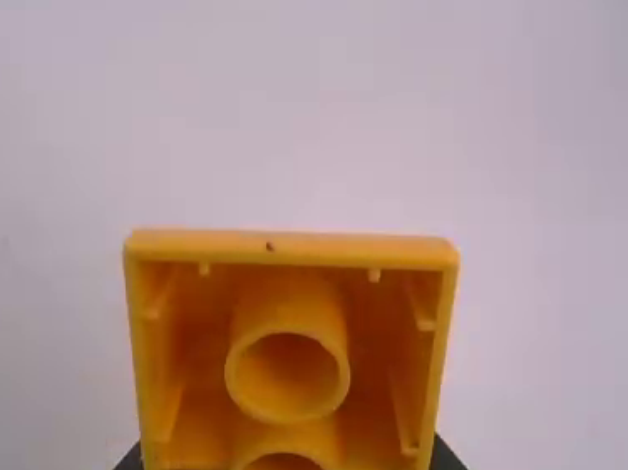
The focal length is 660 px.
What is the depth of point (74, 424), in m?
0.229
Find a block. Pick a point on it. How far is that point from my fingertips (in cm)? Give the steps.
Where the fingertips would meet: pixel (283, 467), depth ≈ 9.5 cm
Block: pixel (290, 348), depth ≈ 7.6 cm
Ahead = object depth - fingertip depth = 7.6 - 9.5 = -1.9 cm
Right of the fingertips ≈ 0.1 cm
Down from the fingertips ≈ -2.1 cm
Total distance = sqrt(ahead^2 + right^2 + down^2) = sqrt((-1.9)^2 + 0.1^2 + (-2.1)^2) = 2.8 cm
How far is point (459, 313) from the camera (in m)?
0.270
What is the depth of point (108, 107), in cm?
25.9
